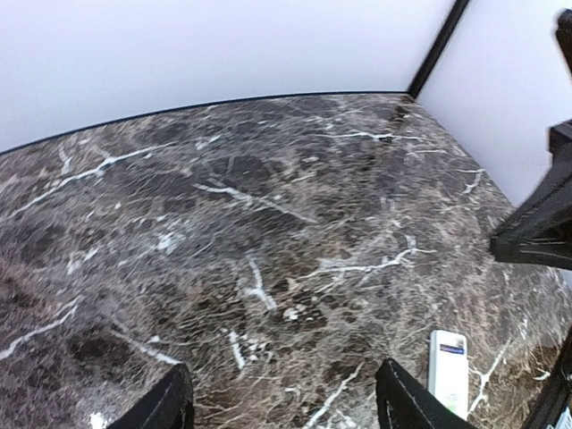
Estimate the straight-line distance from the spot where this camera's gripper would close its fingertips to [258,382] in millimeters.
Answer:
208

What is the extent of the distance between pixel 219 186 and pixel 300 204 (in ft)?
0.368

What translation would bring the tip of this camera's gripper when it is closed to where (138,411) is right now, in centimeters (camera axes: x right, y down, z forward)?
(-3.8, -0.5, -3.1)

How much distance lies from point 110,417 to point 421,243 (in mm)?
453

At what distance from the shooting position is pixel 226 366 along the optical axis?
0.888 ft

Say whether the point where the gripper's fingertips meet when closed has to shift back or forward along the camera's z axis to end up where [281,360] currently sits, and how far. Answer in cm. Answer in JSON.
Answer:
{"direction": "forward", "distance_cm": 19.4}

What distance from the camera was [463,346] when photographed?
0.319 meters

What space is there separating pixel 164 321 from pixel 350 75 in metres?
0.638

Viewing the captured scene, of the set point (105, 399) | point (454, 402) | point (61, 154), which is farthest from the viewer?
point (61, 154)

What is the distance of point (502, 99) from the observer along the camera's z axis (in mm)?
592

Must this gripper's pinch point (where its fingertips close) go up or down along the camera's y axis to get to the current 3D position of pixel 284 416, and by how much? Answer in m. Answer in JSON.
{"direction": "down", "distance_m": 0.139}

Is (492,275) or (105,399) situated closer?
(105,399)

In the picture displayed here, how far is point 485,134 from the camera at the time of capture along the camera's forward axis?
2.182 feet

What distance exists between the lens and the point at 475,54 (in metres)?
0.613

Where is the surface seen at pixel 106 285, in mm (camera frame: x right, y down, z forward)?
(-183, 74, 287)

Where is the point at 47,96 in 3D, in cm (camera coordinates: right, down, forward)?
(-35.6, -18.5, 35.5)

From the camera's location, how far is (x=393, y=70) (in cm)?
70.9

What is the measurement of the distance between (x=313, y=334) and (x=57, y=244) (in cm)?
31.2

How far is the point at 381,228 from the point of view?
1.394 ft

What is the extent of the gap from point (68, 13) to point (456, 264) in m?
0.676

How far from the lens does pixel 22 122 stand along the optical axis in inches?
14.06

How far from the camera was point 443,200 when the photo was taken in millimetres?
502

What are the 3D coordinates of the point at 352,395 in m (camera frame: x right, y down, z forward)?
(0.078, 0.188, 0.276)

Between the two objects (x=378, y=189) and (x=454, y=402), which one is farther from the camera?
(x=378, y=189)

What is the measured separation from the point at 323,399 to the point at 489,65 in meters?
0.821

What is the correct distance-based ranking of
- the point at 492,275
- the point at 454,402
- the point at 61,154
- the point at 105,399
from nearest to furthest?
the point at 105,399, the point at 454,402, the point at 61,154, the point at 492,275

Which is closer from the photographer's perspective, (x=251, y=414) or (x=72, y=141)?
(x=251, y=414)
